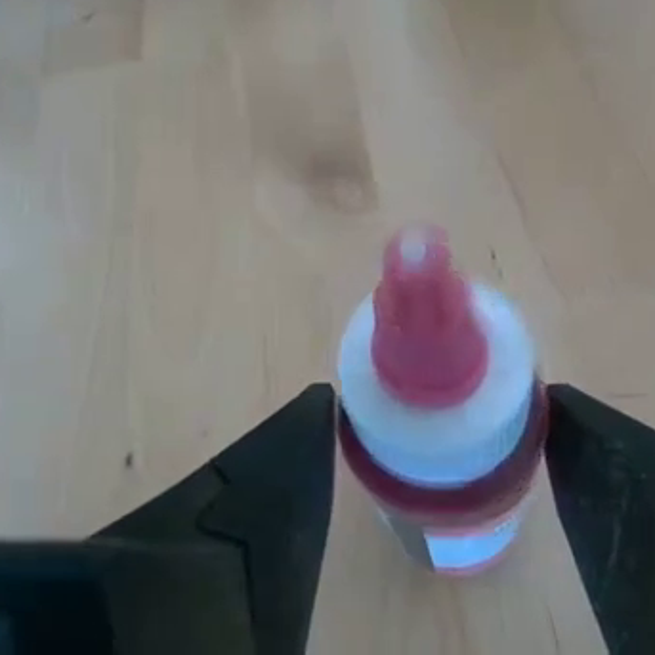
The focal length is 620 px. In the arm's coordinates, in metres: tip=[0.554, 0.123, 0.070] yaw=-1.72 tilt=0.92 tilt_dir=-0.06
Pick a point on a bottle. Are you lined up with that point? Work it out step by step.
Bottle: at (442, 405)
Where the gripper would land if lowered straight down: (430, 413)
Gap right in the picture ≈ 0.001 m
Gap up in the picture ≈ -0.008 m
Picture right, in the arm's axes = (cos(yaw), sin(yaw)) = (cos(-1.72), sin(-1.72)) = (-0.149, -0.989)
Picture up, in the arm's axes = (-sin(yaw), cos(yaw)) = (0.989, -0.149)
Move = gap right * picture right + gap up * picture up = 0.001 * (-0.149, -0.989) + (-0.008) * (0.989, -0.149) = (-0.008, 0.000) m
New position = tip + move = (0.554, 0.123) + (-0.008, 0.000) = (0.546, 0.123) m
Length of the move = sqrt((-0.008)^2 + 0.000^2) = 0.008 m
Lined up (within 0.02 m)? 0.008 < 0.02, so yes
